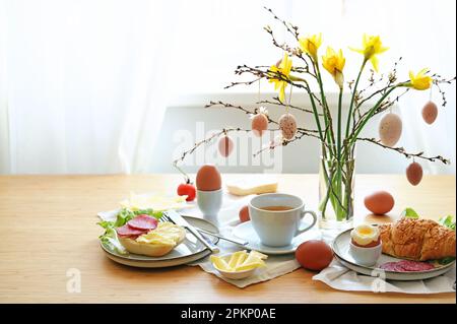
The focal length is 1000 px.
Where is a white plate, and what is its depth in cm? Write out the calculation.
Pixel: (174, 256)
Edge pixels: (113, 260), (216, 238)
Apparent size = √((216 - 113)² + (260 - 238)²) = 105 px
Actual size ≈ 18.4 cm
Distance from the camera = focal length × actual size / apparent size = 1000 × 18.4 / 105 = 175.2 cm
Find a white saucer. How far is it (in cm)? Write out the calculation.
Pixel: (258, 246)
Edge pixels: (233, 234), (319, 239)
Apparent size = √((319 - 233)² + (239 - 234)²) = 86 px
Actual size ≈ 16.0 cm
Distance from the camera = focal length × actual size / apparent size = 1000 × 16.0 / 86 = 186.0 cm
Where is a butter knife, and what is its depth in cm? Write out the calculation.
Pixel: (190, 229)
Edge pixels: (164, 211), (218, 252)
Apparent size = √((218 - 164)² + (252 - 211)²) = 68 px
Actual size ≈ 12.8 cm
Distance from the camera = focal length × actual size / apparent size = 1000 × 12.8 / 68 = 188.2 cm
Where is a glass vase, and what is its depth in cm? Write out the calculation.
Pixel: (336, 188)
Edge pixels: (335, 230), (337, 150)
Apparent size = √((337 - 335)² + (230 - 150)²) = 80 px
Actual size ≈ 14.5 cm
Distance from the camera = focal length × actual size / apparent size = 1000 × 14.5 / 80 = 181.2 cm
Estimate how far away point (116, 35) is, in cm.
258.7
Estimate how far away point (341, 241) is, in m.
1.785
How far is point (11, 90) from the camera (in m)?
2.664
